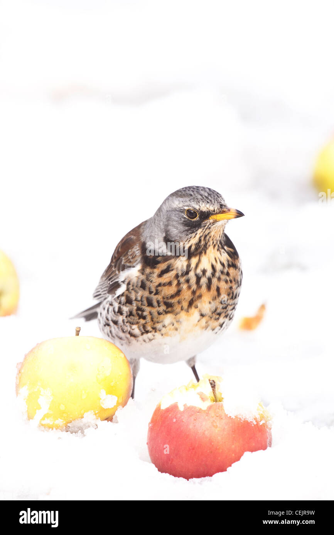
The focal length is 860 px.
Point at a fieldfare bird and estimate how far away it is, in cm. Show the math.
Position in the image: (170, 281)
Opposite edges: (133, 392), (217, 193)
Size in pixels = sqrt((217 - 133)**2 + (392 - 193)**2) = 216 px
True size ~ 14.3 cm
Distance = focal length * true size / size in pixels = 860 * 14.3 / 216 = 56.9 cm
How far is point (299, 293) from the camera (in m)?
0.810
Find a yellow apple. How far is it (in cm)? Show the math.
Position in the image: (73, 380)
Opposite edges: (16, 389), (130, 371)
Size in pixels = sqrt((130 - 16)**2 + (389 - 371)**2) = 115 px
True size ~ 6.9 cm
Distance = focal length * true size / size in pixels = 860 * 6.9 / 115 = 51.6 cm
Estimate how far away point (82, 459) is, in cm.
49.2
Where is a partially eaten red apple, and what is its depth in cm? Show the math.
Position in the image: (203, 431)
Opposite edges: (147, 436), (270, 425)
Size in pixels = sqrt((270 - 147)**2 + (436 - 425)**2) = 123 px
True size ~ 6.9 cm
Distance = focal length * true size / size in pixels = 860 * 6.9 / 123 = 48.2 cm
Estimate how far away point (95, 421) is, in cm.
51.9
